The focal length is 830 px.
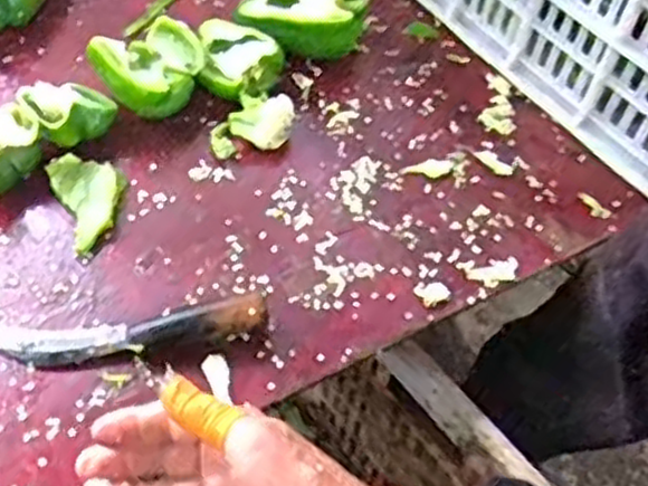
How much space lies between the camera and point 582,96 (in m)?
0.696

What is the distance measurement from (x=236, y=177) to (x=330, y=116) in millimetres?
108

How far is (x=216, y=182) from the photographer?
645 mm

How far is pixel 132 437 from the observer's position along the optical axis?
0.428 meters

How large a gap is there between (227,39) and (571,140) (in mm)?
298

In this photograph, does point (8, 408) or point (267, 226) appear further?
point (267, 226)

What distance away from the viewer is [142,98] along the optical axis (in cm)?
64.0

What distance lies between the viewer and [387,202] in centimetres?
64.9

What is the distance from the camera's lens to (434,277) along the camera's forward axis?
1.995ft

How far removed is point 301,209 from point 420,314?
121 millimetres

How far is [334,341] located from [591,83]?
0.303m

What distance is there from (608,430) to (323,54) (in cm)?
37.9

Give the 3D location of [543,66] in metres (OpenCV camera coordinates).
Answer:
(0.185, -0.151, 0.727)

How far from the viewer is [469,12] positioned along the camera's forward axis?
0.771m

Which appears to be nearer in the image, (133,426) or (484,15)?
(133,426)

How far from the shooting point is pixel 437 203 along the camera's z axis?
0.654 metres

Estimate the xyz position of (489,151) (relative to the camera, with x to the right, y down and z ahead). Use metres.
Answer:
(0.134, -0.076, 0.696)

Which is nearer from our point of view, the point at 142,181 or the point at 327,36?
the point at 142,181

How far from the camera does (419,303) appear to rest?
595 mm

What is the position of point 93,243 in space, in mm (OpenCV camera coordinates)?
(-169, 0, 593)

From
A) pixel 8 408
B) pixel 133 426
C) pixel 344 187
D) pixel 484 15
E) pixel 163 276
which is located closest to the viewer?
pixel 133 426

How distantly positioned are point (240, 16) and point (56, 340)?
1.118ft

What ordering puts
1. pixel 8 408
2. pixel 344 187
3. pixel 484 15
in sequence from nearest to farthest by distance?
1. pixel 8 408
2. pixel 344 187
3. pixel 484 15
